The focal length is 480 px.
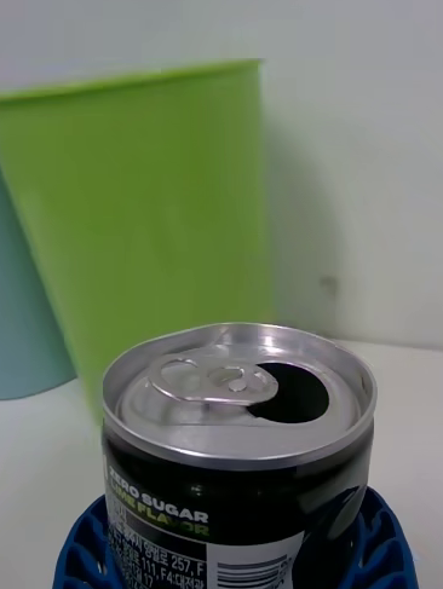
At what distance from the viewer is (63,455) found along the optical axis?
1.086 feet

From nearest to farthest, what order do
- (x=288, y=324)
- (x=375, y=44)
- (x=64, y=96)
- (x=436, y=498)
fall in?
1. (x=64, y=96)
2. (x=436, y=498)
3. (x=375, y=44)
4. (x=288, y=324)

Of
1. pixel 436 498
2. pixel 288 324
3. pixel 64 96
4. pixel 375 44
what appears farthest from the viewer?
pixel 288 324

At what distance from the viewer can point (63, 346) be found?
39.5 centimetres

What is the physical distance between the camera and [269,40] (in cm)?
33.9

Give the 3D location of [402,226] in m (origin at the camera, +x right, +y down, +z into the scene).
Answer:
(0.135, -0.050, 0.355)

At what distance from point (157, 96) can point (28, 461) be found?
0.258 meters

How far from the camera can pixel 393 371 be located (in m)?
0.371

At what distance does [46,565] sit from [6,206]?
233mm

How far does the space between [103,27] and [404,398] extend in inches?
14.35

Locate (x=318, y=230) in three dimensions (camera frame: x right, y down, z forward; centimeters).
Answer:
(7.8, -5.1, 38.4)

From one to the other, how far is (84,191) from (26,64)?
0.261 m

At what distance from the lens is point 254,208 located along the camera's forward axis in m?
0.283

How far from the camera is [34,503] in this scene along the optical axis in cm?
29.3

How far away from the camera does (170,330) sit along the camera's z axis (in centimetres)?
27.7

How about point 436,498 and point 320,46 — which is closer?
point 436,498

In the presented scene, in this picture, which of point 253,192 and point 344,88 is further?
point 344,88

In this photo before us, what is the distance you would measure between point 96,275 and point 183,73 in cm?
11.1

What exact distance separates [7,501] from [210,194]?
0.761 ft

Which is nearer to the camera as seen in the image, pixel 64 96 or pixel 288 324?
pixel 64 96

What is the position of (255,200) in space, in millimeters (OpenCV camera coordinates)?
(20, -54, 282)

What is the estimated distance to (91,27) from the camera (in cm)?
38.8

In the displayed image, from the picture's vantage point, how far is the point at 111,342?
0.284m
